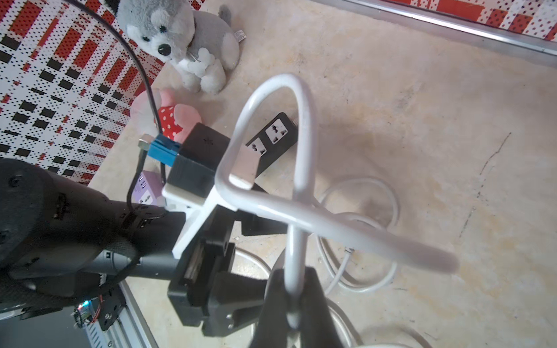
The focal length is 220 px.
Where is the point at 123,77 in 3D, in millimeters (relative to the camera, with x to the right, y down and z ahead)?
(-438, -258, 652)

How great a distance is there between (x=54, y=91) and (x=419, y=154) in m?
0.813

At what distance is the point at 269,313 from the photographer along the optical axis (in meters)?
0.072

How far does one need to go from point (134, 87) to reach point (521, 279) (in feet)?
2.967

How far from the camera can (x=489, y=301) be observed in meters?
0.256

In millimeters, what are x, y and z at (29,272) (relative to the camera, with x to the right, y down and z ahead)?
(-146, 54, 145)

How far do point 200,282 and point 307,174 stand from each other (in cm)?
14.4

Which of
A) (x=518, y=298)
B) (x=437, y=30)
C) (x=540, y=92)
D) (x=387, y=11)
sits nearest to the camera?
(x=518, y=298)

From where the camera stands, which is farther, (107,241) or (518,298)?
(518,298)

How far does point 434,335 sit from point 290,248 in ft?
1.035

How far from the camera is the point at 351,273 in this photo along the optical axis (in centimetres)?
32.9

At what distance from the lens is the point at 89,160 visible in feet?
2.333

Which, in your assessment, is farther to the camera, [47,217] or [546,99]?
[546,99]

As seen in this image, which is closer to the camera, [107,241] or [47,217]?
[47,217]

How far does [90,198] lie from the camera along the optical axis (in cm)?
15.9

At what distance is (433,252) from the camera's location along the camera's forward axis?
0.234 ft

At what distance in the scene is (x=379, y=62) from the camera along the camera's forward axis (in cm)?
37.2

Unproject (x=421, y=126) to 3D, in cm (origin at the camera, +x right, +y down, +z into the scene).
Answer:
(21.7, -6.8, 32.4)

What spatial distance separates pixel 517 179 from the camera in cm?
26.4

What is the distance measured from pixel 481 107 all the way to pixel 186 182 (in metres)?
0.386

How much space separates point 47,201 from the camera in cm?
13.0

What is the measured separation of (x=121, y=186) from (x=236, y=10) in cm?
52.1

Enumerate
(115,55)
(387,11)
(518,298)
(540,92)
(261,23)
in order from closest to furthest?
(518,298), (540,92), (387,11), (261,23), (115,55)
